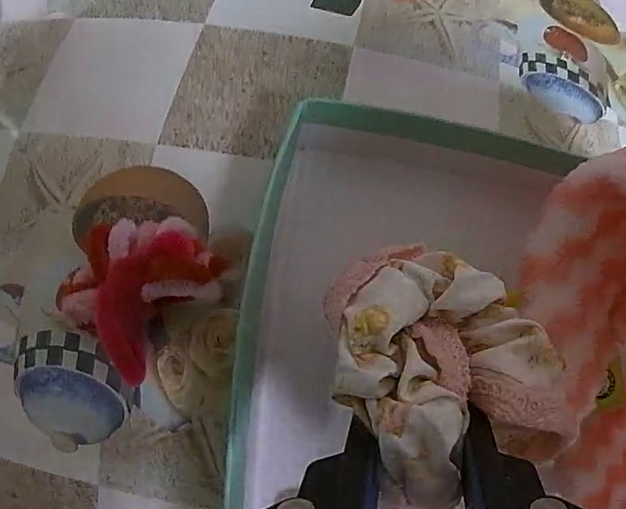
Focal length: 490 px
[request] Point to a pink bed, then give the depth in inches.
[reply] Not found.
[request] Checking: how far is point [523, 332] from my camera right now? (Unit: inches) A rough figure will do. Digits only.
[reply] 4
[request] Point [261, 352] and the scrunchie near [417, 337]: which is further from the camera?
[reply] point [261, 352]
